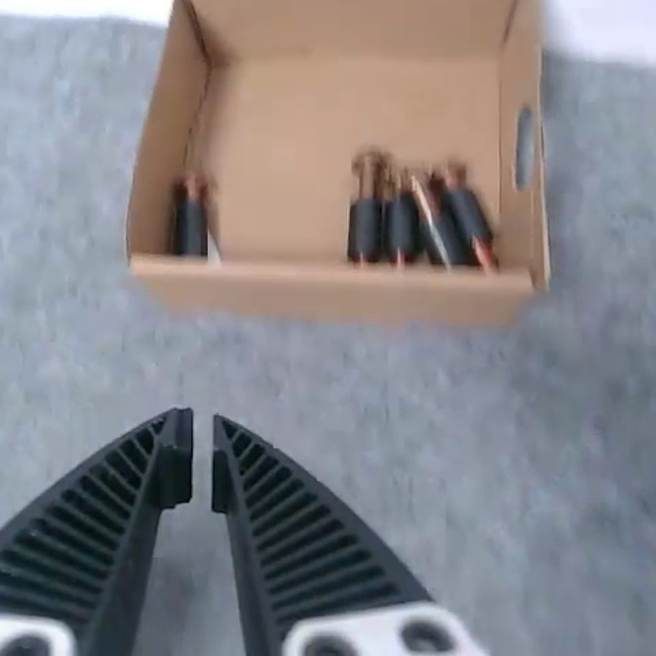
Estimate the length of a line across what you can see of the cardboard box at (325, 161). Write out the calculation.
True size: about 19.7 cm
Opposite edges: (137, 161), (541, 161)
Apparent size = 541 - 137 = 404 px
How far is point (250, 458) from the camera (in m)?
0.119
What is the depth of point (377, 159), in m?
0.363
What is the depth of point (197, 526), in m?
0.321
